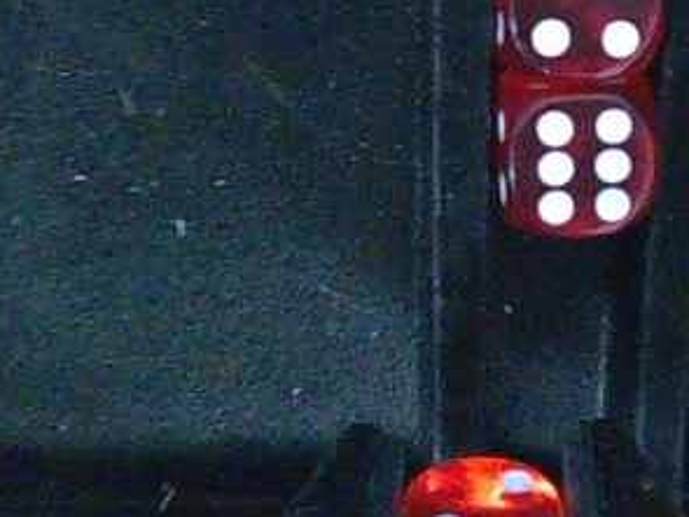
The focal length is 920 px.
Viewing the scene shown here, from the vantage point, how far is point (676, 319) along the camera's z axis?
10.2cm

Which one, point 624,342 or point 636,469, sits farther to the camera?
point 624,342

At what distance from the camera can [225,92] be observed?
0.355 feet

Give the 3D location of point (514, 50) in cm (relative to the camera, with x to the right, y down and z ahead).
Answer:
(1.7, -2.0, 8.7)

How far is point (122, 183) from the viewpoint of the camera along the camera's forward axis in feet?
0.375

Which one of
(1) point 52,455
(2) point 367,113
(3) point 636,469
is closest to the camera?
(3) point 636,469

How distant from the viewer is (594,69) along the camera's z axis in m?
0.087

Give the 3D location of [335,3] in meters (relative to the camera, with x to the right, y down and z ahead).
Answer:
(-0.001, -0.029, 0.102)

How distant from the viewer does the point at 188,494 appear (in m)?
0.133

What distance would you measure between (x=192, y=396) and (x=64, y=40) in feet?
0.159

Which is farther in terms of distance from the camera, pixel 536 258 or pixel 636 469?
pixel 536 258

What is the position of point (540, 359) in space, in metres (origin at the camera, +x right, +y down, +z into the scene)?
(0.026, 0.013, 0.119)

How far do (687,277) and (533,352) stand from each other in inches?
1.00

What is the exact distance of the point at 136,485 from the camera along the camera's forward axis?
0.133 meters

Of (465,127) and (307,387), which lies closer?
(465,127)

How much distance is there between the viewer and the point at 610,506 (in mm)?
71

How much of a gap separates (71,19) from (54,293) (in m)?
0.035

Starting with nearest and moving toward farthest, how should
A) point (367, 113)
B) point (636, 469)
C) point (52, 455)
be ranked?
point (636, 469) < point (367, 113) < point (52, 455)

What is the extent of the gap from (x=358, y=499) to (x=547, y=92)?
0.042m

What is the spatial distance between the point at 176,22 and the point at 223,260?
3.0 cm

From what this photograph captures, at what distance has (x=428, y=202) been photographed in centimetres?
9.8

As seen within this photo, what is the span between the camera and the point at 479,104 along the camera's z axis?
9.2cm
